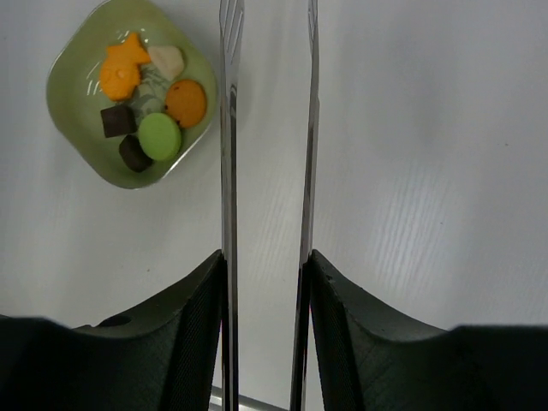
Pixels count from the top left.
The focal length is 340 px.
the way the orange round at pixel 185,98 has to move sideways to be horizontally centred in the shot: right.
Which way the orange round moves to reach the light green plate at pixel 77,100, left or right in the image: left.
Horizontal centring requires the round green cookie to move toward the right.
